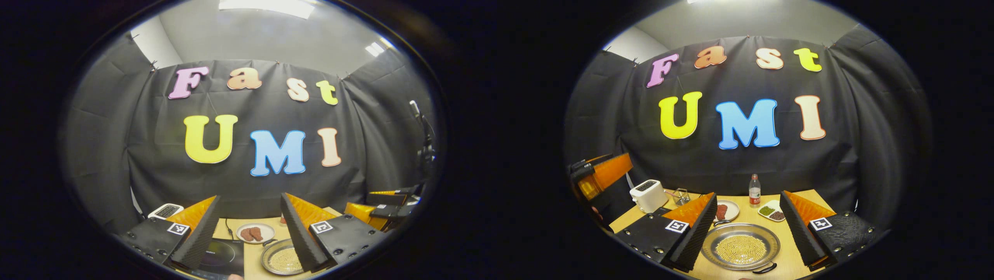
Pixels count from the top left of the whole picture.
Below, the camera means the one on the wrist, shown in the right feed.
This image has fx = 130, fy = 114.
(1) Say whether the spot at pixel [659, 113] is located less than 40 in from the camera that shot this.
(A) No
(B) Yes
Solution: B
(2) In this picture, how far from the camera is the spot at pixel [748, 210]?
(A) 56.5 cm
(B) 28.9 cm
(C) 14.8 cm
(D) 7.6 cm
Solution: A
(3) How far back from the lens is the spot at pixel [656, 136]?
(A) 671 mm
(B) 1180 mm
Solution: A
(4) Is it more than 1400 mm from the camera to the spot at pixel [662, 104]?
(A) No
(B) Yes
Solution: A
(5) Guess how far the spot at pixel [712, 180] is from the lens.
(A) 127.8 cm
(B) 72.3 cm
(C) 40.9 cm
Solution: B
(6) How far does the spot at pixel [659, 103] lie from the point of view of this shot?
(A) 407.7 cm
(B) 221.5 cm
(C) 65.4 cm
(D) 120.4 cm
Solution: C
